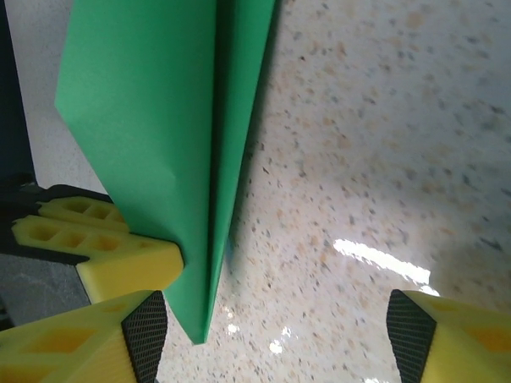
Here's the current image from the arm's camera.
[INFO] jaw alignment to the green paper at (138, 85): 5 cm left / 5 cm up.
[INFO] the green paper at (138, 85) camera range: 11 cm.
